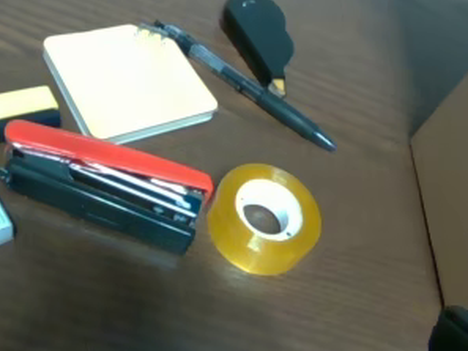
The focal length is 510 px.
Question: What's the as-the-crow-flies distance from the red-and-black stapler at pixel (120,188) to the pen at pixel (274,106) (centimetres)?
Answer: 12.7 centimetres

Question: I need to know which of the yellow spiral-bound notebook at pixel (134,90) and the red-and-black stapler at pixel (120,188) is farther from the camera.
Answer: the yellow spiral-bound notebook

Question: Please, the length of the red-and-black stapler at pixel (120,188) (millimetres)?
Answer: 95 millimetres

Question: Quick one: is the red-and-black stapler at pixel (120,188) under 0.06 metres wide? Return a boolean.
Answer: true

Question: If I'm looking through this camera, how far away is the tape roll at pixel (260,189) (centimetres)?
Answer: 26.6 centimetres

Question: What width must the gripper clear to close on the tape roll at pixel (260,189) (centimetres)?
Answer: 5.3 centimetres

